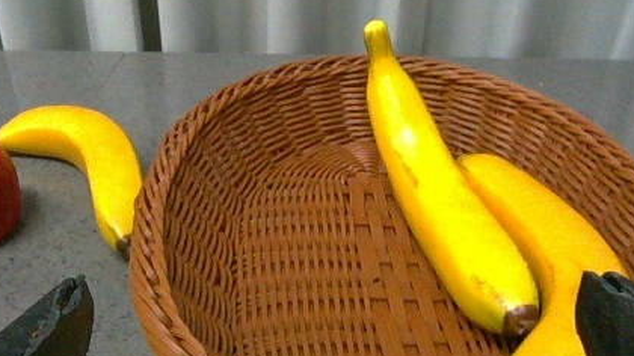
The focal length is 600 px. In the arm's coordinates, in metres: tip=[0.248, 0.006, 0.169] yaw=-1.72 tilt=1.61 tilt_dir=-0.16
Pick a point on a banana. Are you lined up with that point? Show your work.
Banana: at (79, 156)
Where the gripper would land if lowered straight down: below the image
Gap right in the image: about -0.136 m
Gap up in the image: about 0.277 m
Image right, in the arm's axes = (cos(yaw), sin(yaw)) = (cos(-1.72), sin(-1.72)) = (-0.149, -0.989)
Image up, in the arm's axes = (-sin(yaw), cos(yaw)) = (0.989, -0.149)
Move = gap right * image right + gap up * image up = -0.136 * (-0.149, -0.989) + 0.277 * (0.989, -0.149) = (0.294, 0.093) m
Goal = tip + move = (0.248, 0.006) + (0.294, 0.093) = (0.542, 0.099) m
Length of the move = sqrt(0.294^2 + 0.093^2) = 0.308 m
Lined up (within 0.02 m)? 0.308 >= 0.02, so no
